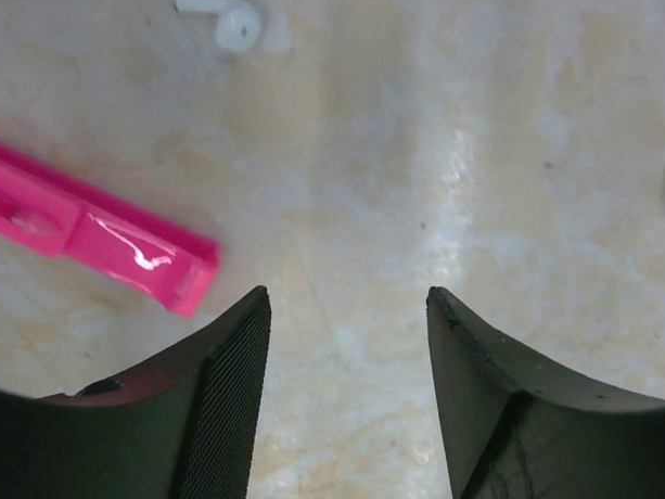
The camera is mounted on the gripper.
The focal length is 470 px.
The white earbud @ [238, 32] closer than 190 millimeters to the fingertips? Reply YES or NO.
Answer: YES
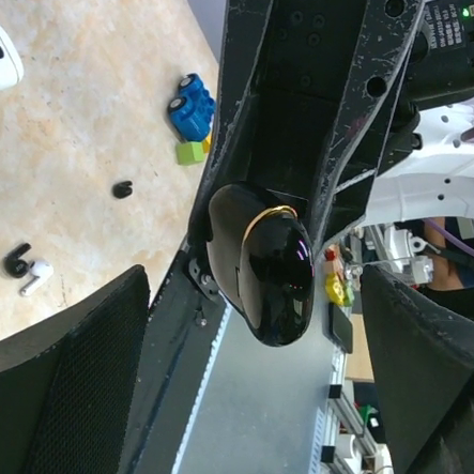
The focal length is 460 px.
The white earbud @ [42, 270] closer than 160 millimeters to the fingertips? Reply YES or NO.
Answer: NO
